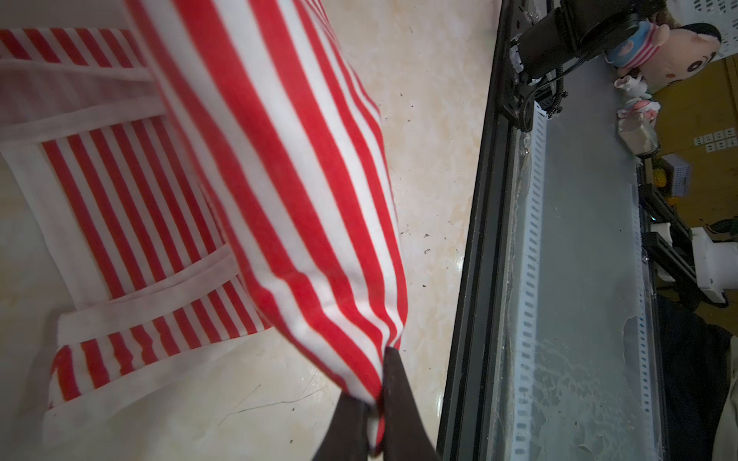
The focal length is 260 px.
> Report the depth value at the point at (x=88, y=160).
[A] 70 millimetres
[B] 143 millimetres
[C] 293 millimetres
B
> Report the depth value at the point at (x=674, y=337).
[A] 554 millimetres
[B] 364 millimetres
A
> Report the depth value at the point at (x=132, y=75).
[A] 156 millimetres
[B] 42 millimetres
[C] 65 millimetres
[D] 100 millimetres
A
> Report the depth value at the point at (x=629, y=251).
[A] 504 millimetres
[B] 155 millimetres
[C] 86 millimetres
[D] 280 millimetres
A
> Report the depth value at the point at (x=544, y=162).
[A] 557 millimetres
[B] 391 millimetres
B
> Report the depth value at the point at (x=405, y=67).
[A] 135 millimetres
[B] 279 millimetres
B
